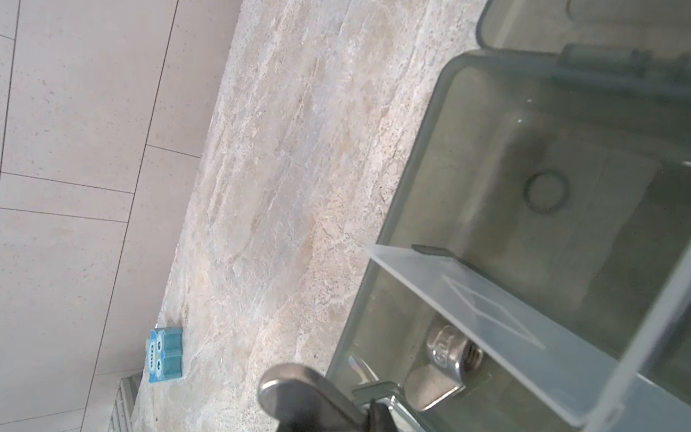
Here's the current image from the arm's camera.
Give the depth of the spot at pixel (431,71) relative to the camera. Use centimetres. I'd estimate 18.2 cm.
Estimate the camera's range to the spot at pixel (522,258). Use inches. The camera is 5.4 in from the spot at pixel (522,258).
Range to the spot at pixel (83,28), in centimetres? Depth: 35.1 cm.
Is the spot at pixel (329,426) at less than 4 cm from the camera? no
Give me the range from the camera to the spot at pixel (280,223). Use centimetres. I'd say 26.9 cm.
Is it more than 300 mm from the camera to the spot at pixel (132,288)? yes
